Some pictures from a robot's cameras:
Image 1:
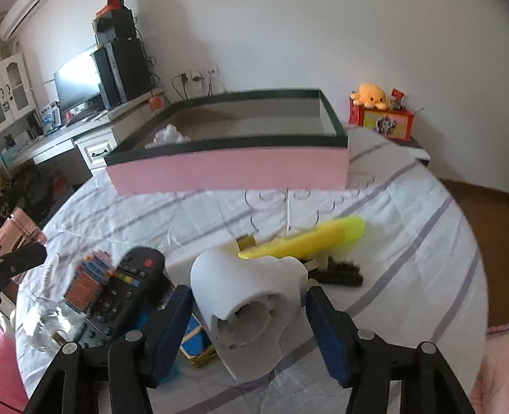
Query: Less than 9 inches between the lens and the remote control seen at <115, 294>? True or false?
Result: True.
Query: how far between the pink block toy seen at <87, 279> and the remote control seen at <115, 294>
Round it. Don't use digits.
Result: One inch.
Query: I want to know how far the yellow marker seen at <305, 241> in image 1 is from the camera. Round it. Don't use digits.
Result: Six inches.
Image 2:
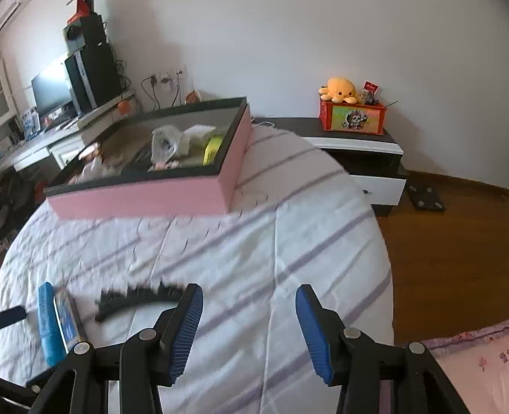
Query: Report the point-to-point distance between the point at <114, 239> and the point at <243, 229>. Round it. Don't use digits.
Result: Six inches.
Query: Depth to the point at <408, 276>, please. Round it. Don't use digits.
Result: Thirty-four inches.
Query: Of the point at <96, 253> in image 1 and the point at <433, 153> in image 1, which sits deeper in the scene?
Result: The point at <433, 153> in image 1.
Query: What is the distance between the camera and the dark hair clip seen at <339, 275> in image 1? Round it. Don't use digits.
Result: Five inches.
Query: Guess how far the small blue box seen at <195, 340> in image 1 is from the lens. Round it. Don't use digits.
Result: Four inches.
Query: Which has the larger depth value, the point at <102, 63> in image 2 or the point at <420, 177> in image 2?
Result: The point at <420, 177> in image 2.
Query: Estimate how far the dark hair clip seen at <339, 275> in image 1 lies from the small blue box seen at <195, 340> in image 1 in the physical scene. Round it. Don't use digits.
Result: Four inches.
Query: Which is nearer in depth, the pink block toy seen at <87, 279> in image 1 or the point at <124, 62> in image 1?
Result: The pink block toy seen at <87, 279> in image 1.
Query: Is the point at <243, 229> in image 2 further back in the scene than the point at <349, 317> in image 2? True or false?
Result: True.
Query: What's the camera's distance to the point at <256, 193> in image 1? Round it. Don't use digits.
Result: Nine inches.
